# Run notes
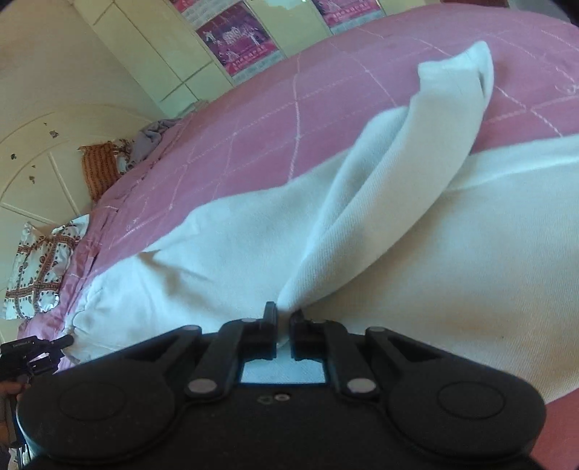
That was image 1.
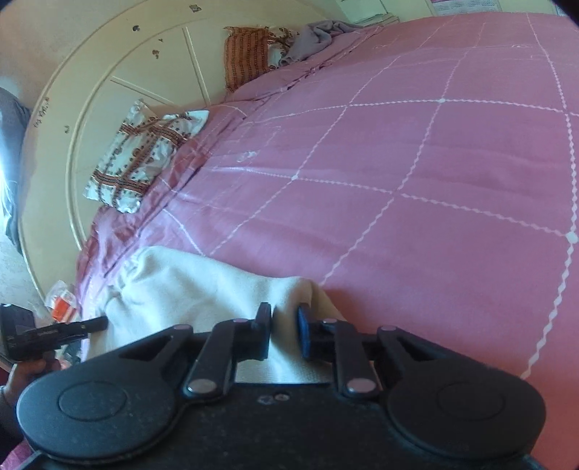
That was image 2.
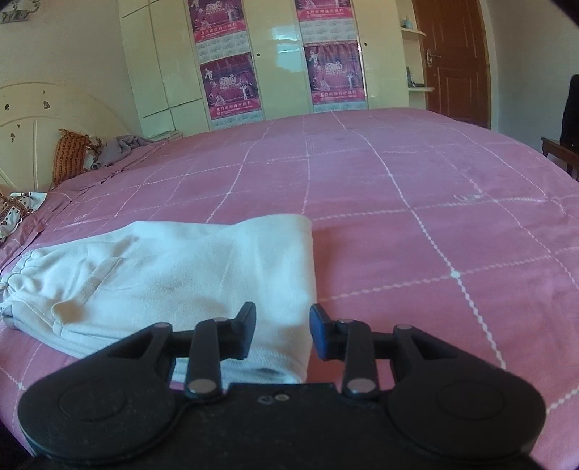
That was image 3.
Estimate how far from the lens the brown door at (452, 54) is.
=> Somewhere near 172.7 centimetres.
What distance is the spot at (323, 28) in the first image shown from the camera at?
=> Its depth is about 133.0 centimetres.
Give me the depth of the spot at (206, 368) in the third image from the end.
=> The depth is 6.4 centimetres.
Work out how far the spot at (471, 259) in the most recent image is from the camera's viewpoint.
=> It's 23.6 centimetres away.
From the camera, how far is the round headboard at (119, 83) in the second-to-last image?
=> That's 73.7 centimetres.
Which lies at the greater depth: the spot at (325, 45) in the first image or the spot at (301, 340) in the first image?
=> The more distant is the spot at (325, 45) in the first image.
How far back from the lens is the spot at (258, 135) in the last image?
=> Roughly 93.3 centimetres from the viewpoint.
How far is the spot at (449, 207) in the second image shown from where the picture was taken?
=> I'd say 17.7 centimetres.
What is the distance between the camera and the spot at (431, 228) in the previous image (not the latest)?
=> Looks like 17.7 centimetres.
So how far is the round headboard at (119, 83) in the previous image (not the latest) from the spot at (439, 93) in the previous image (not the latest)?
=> Straight line: 104.7 centimetres.
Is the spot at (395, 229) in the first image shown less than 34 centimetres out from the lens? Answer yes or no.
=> yes
